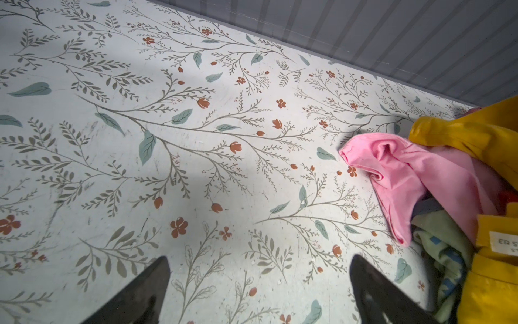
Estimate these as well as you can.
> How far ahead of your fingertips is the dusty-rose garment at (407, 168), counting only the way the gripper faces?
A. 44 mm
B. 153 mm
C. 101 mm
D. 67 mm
B
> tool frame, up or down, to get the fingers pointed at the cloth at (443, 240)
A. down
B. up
A
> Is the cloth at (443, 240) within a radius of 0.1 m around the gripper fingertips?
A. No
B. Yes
A
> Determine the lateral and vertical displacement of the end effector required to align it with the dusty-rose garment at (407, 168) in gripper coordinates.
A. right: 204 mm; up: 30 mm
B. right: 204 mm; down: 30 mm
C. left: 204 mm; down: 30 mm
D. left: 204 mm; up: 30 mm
B
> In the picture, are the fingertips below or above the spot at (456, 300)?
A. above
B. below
A
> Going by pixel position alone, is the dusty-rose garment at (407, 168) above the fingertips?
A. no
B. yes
B
